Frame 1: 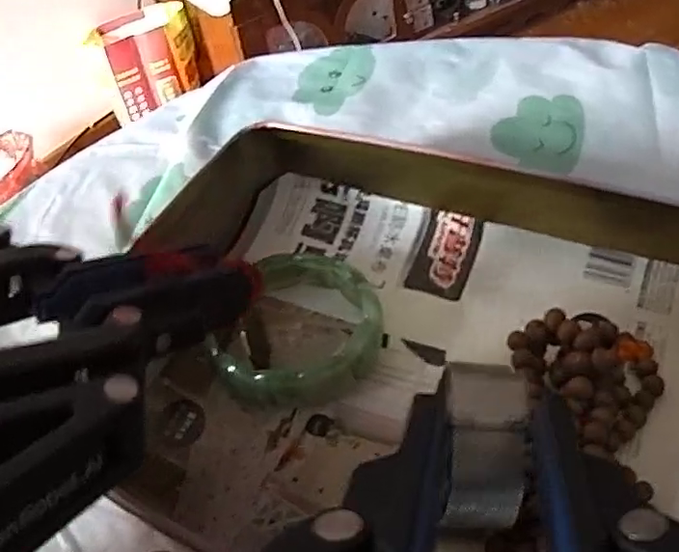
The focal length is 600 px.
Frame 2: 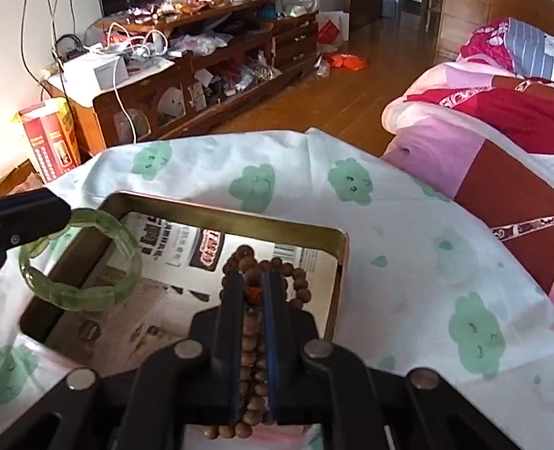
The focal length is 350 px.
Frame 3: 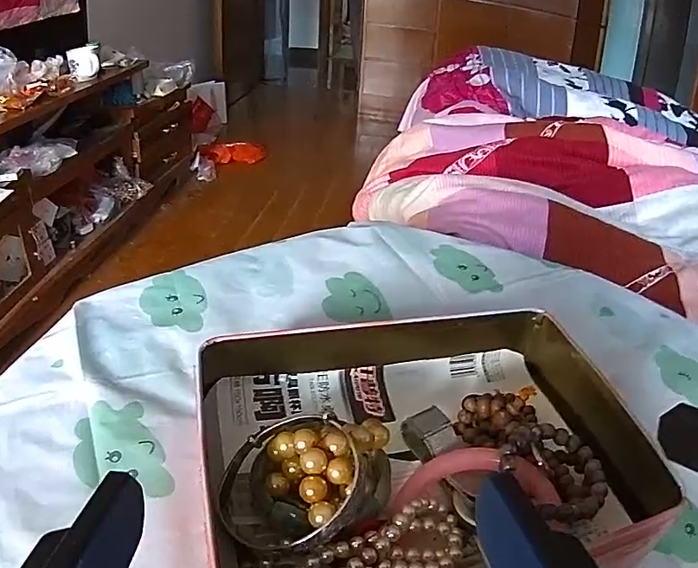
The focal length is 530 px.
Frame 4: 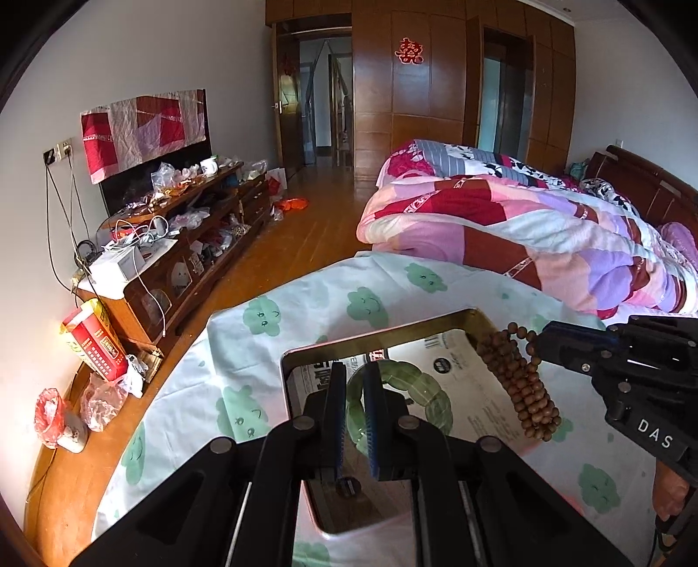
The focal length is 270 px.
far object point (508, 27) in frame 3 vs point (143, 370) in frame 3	point (508, 27) in frame 3
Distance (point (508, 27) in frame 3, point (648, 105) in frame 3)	137.5 centimeters
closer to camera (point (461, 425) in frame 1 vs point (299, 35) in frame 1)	point (461, 425) in frame 1
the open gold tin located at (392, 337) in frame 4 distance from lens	24.3 centimeters
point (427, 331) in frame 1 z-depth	20.5 centimeters
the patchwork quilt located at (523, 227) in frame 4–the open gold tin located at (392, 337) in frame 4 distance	59.1 centimeters
